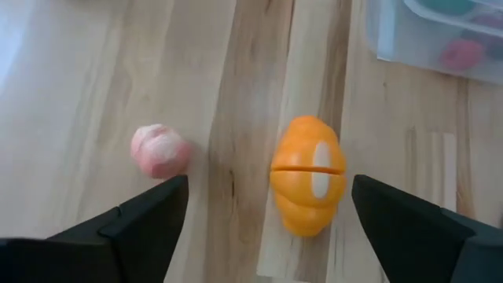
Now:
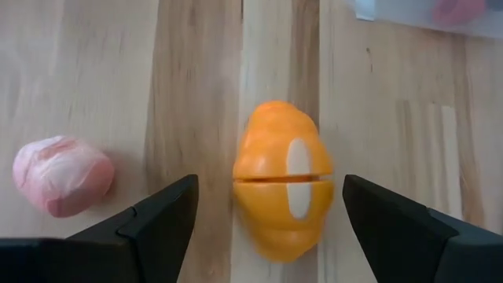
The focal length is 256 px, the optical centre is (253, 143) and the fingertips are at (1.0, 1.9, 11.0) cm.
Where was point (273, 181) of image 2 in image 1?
[302, 170]
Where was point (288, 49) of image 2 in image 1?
[321, 79]
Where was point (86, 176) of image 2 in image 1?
[177, 152]
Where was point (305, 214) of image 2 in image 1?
[324, 195]
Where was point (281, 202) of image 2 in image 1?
[306, 185]
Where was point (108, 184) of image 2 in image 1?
[185, 161]
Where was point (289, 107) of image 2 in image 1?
[318, 121]
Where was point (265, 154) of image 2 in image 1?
[297, 151]
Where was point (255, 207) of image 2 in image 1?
[286, 187]
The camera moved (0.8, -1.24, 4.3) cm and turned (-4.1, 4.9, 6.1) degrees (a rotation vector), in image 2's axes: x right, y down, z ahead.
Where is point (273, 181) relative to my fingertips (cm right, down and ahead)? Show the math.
Match in image 1: (302, 170)
Lens distortion: small
Without the rotation = (302, 170) rotated by (4.1, -4.9, -6.1) degrees = (281, 147)
Parallax in y = 147 - 181 = -34 px
Pixels from centre = 147 - 143 = 4 px
Depth = (focal length * move down - pixels from centre * move ahead) / parallax = (256 * (-1.24) - 4 * 4.3) / (-34) = (-317.44 - 17.2) / (-34) = -334.64 / (-34) = 9.8 cm
Right of the camera = (x - centre x) * depth / focal length = (273 - 253) * 9.8 / 256 = 0.8 cm
Down from the camera = (y - centre y) * depth / focal length = (181 - 143) * 9.8 / 256 = 1.5 cm
Offset = (right, down, depth) - fingertips = (0.8, 1.5, 9.8) - (1.0, 1.9, 11.0) = (-0.2, -0.4, -1.2) cm
Between the fingers? yes
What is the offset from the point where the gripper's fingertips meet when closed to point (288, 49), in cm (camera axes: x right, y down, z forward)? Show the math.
Match in image 1: (321, 79)
Lens distortion: small
Without the rotation = (321, 79) rotated by (4.1, -4.9, -6.1) degrees = (291, 55)
Parallax in y = 55 - 49 = 6 px, too small to triangulate
Depth ≈ 13.9 cm
Right of the camera = (x - centre x) * depth / focal length = (288 - 253) * 13.9 / 256 = 1.9 cm
Down from the camera = (y - centre y) * depth / focal length = (49 - 143) * 13.9 / 256 = -5.1 cm
Offset = (right, down, depth) - fingertips = (1.9, -5.1, 13.9) - (1.0, 1.9, 11.0) = (0.9, -7.0, 2.9) cm
Between the fingers? no
